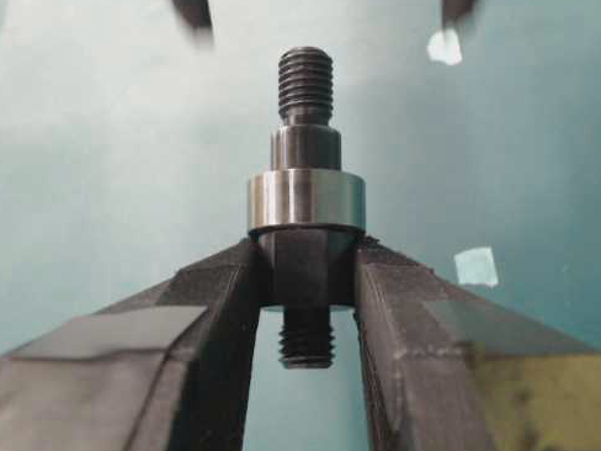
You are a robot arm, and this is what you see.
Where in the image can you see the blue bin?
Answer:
no blue bin in this image
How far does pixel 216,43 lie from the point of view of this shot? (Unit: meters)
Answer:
0.310
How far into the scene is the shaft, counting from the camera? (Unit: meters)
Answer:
0.156
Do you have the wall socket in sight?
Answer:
no
